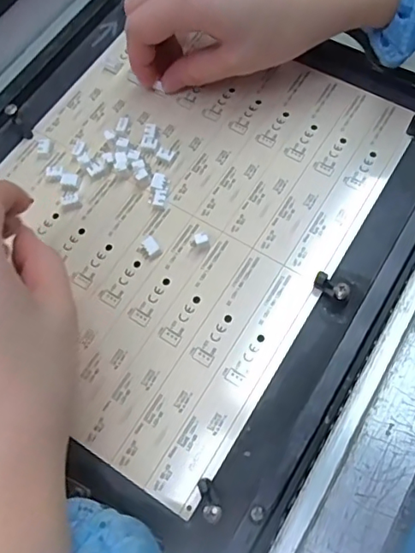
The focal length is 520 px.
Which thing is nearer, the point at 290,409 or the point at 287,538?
the point at 287,538

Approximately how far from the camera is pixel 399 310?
26.4 centimetres

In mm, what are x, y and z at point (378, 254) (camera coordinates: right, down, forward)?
(94, -12, 279)

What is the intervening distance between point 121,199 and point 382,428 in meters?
0.19

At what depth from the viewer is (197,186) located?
0.31 meters

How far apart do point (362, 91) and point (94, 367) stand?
9.04 inches

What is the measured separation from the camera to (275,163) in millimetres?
307

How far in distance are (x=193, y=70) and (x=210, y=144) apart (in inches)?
1.76

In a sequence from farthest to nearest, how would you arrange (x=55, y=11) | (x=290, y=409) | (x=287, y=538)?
(x=55, y=11) > (x=290, y=409) > (x=287, y=538)

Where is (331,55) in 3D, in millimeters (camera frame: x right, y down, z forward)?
(81, -145, 327)

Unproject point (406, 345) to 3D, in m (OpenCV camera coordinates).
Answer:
(0.097, 0.034, 0.252)

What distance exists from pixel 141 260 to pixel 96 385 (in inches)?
2.78

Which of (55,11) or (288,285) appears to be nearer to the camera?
(288,285)

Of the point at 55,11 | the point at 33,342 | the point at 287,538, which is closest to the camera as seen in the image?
the point at 33,342

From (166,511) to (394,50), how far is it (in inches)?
10.43

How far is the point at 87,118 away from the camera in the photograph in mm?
335

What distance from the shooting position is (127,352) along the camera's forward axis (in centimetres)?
27.7

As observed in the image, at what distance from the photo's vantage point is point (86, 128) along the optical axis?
332 mm

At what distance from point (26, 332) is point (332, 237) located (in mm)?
169

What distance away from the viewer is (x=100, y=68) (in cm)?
34.7

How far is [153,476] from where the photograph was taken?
0.836 ft

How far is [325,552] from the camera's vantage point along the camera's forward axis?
0.23 m

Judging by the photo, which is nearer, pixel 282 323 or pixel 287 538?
pixel 287 538
